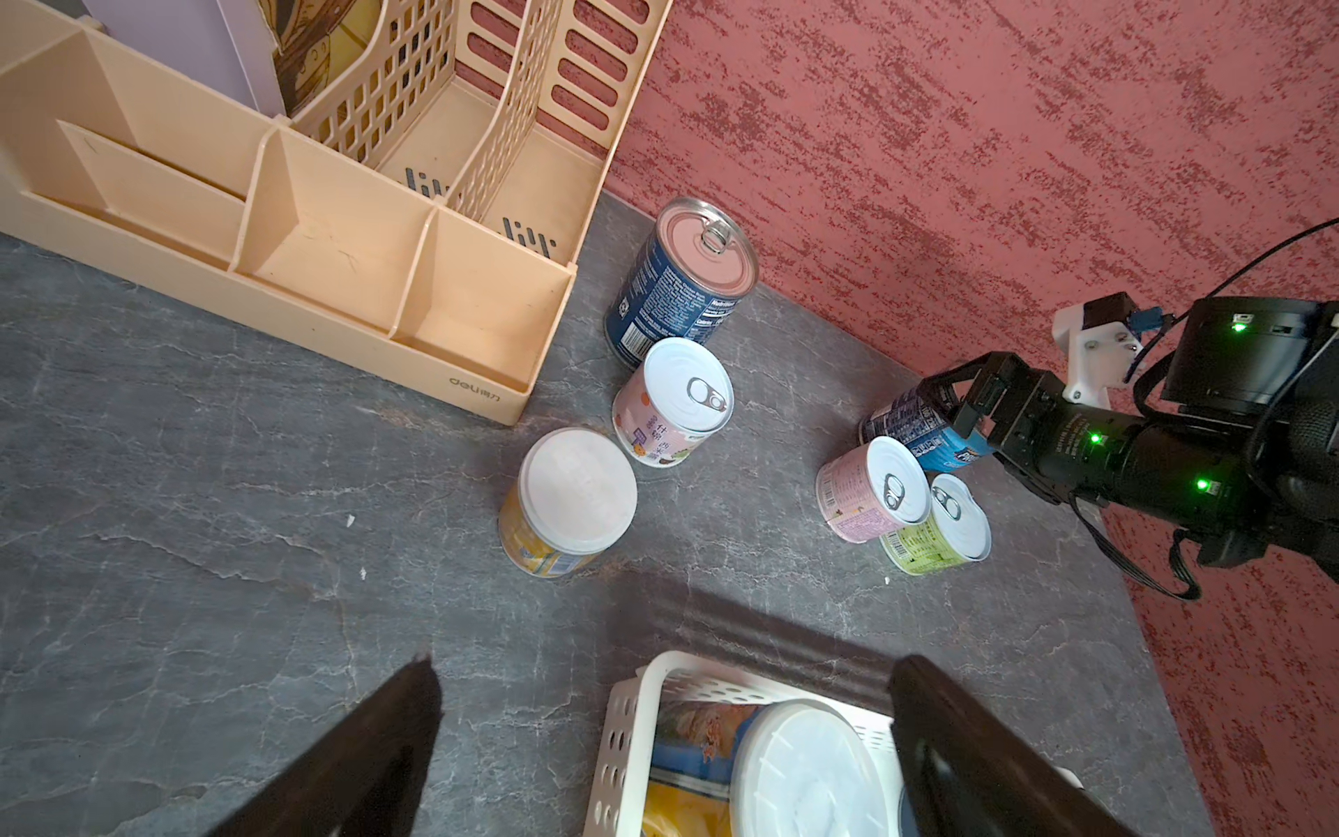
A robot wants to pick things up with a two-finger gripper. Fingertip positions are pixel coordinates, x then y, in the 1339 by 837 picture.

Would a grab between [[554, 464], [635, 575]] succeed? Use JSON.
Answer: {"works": false, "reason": "finger_hits_object"}

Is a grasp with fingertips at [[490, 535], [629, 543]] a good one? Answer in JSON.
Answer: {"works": true}

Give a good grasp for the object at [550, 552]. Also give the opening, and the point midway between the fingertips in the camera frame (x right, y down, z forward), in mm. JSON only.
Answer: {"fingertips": [[510, 451], [620, 558]], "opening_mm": 88, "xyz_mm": [-58, 50, 278]}

